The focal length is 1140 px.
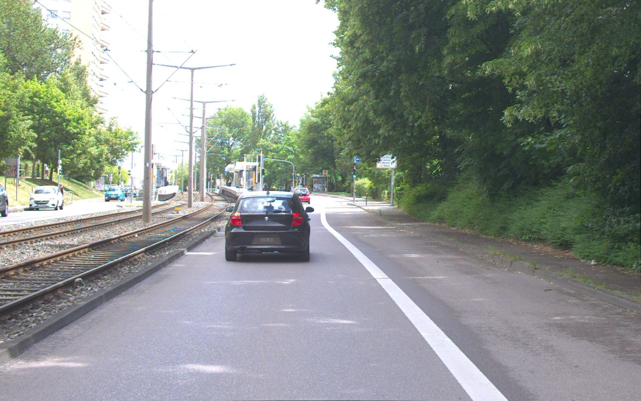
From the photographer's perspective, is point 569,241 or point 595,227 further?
point 569,241

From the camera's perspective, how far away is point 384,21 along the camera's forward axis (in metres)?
30.3

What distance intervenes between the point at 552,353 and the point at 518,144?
1967 cm

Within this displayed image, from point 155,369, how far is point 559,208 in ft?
60.6

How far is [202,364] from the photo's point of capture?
385 inches

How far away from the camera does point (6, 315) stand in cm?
1292

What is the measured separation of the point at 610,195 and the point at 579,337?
1036cm

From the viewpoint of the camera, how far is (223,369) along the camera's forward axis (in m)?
9.65

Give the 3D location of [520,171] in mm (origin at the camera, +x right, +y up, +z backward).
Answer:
(6226, 757, -35162)

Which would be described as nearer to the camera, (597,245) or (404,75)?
(597,245)

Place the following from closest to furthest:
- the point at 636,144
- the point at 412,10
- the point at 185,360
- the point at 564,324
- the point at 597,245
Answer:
the point at 185,360
the point at 564,324
the point at 636,144
the point at 597,245
the point at 412,10

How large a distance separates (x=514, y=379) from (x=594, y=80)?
34.5 ft

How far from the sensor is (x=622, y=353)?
10.6 meters

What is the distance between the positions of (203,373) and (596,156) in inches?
553

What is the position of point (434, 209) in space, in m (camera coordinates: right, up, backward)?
(5.09, -0.57, -50.06)

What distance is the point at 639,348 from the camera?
11.0 metres

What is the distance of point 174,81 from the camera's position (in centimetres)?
4793

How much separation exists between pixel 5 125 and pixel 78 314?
63.4 metres

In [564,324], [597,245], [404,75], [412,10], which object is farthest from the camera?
[404,75]

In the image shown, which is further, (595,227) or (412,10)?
(412,10)

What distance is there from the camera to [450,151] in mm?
55950

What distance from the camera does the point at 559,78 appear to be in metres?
20.4

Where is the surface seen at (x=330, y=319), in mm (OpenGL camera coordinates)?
(139, -1411, -13240)
